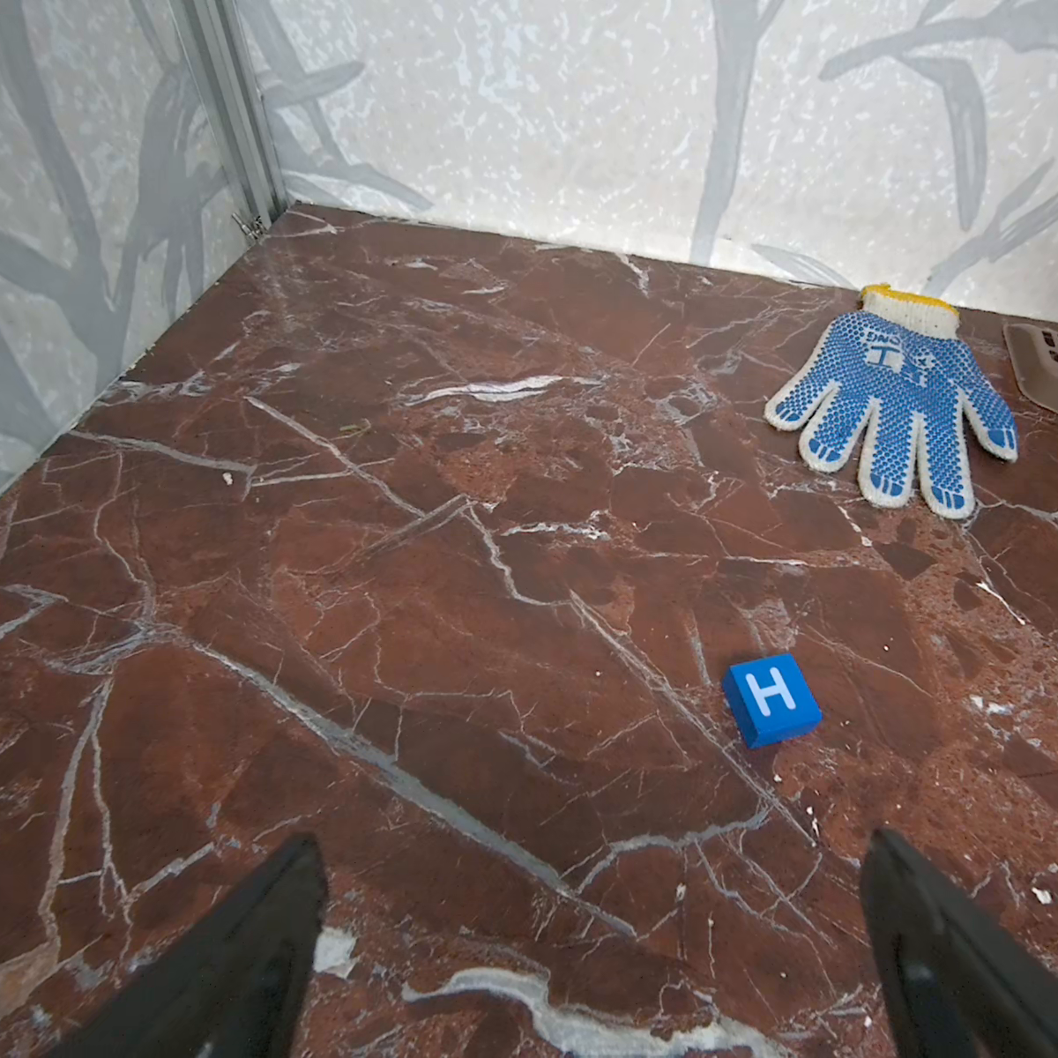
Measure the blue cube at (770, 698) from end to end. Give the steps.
Actual size ≈ 3.3 cm
Endpoints: (733, 713), (807, 685)
Size in pixels = √((807 − 733)² + (713 − 685)²) = 79 px
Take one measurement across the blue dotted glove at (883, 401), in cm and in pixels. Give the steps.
Actual size ≈ 12.2 cm
Endpoints: (815, 348), (967, 467)
Size in pixels = √((967 − 815)² + (467 − 348)²) = 193 px
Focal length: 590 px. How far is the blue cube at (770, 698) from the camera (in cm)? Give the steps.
Distance = focal length × actual size ÷ size in pixels = 590 × 3.3 ÷ 79 = 24.6 cm
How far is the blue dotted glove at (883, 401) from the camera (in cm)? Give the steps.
Distance = focal length × actual size ÷ size in pixels = 590 × 12.2 ÷ 193 = 37.3 cm
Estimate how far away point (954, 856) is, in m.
0.229
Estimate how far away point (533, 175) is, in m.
0.503
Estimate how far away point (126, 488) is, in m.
0.303
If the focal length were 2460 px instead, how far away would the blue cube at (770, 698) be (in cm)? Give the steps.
Distance = focal length × actual size ÷ size in pixels = 2460 × 3.3 ÷ 79 = 102.8 cm
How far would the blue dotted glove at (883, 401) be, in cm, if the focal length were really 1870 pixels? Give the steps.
Distance = focal length × actual size ÷ size in pixels = 1870 × 12.2 ÷ 193 = 118.2 cm
